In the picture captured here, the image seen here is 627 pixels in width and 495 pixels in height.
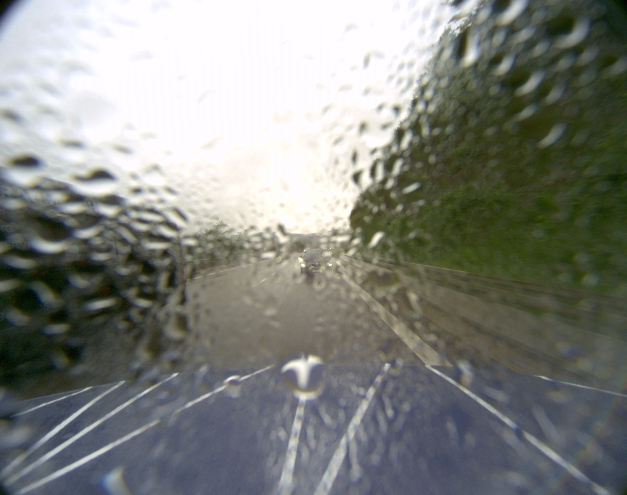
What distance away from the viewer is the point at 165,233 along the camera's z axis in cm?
530

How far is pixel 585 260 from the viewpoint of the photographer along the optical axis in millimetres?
5017

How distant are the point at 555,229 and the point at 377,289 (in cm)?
507

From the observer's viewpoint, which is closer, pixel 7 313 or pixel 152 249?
pixel 7 313

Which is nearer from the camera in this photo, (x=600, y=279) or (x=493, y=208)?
(x=600, y=279)

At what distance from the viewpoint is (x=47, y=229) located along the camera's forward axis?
2.91 metres

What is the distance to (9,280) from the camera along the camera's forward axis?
8.10 ft

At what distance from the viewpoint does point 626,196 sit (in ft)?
17.4

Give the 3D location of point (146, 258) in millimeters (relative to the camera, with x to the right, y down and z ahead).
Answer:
(-3386, 237, 4578)

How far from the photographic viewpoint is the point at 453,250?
9.62m

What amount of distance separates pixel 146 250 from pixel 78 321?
174 centimetres

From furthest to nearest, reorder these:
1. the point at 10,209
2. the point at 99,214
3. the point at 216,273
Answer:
1. the point at 216,273
2. the point at 99,214
3. the point at 10,209

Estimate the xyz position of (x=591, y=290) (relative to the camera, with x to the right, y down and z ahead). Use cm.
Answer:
(527, 81, 431)

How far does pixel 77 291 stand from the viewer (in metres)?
3.04

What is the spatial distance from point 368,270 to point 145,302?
380 inches

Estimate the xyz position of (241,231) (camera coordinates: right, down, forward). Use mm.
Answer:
(-18858, -4079, 59453)

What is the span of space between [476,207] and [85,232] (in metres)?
14.8

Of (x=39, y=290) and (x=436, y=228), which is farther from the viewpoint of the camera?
(x=436, y=228)

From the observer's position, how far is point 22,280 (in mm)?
2576

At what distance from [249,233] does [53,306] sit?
57.9 m

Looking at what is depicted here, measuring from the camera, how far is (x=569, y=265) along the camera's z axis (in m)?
4.80

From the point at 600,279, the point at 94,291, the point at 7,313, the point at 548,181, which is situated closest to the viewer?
the point at 7,313

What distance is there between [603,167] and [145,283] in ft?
34.9
